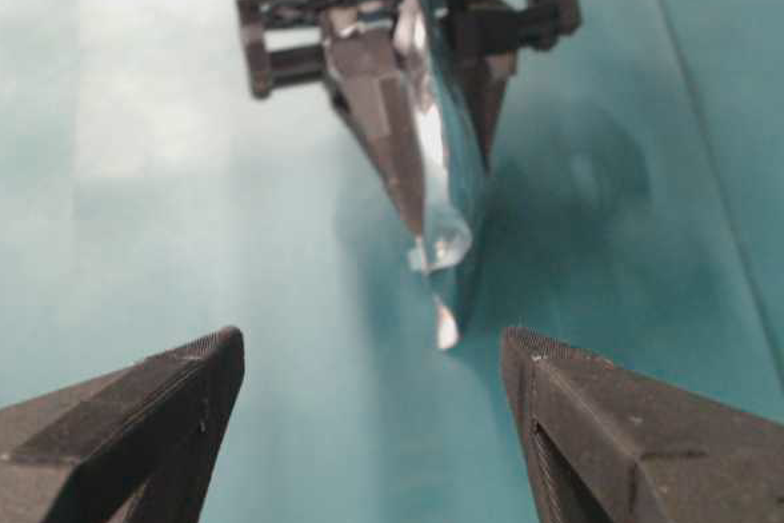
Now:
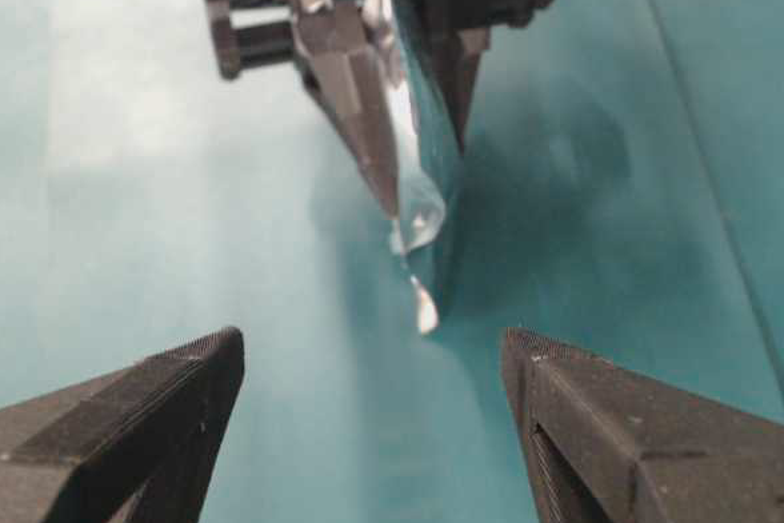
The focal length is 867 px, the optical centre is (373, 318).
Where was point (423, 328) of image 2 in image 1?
[443, 344]
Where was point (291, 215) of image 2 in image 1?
[313, 229]
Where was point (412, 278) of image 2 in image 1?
[434, 295]
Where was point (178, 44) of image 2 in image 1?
[203, 60]
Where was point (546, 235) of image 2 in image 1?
[564, 253]
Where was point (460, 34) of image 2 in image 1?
[488, 59]
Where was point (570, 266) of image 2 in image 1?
[587, 284]
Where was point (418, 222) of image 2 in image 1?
[440, 242]
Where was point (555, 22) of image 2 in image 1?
[575, 45]
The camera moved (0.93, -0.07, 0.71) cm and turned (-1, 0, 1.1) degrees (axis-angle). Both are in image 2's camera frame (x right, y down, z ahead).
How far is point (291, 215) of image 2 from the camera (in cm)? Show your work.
Same point in image 1: (313, 229)
Lens distortion: small
With the camera's turn undone = (313, 229) rotated by (1, 0, -1.1) degrees = (311, 215)
Shift in x = 311 - 291 = 20 px
Pixels from centre = 311 - 373 = -62 px
Depth = (focal length · move right - pixels from centre · move ahead) / shift = (867 · 0.93 - (-62) · 0.71) / 20 = (806.31 - (-44.02)) / 20 = 850.33 / 20 = 42.5 cm
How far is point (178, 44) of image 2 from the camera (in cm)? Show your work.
Same point in image 1: (203, 60)
Lens distortion: small
With the camera's turn undone = (203, 60) rotated by (1, 0, -1.1) degrees = (197, 47)
Shift in x = 197 - 178 = 19 px
Pixels from centre = 197 - 373 = -176 px
Depth = (focal length · move right - pixels from centre · move ahead) / shift = (867 · 0.93 - (-176) · 0.71) / 19 = (806.31 - (-124.96)) / 19 = 931.27 / 19 = 49.0 cm
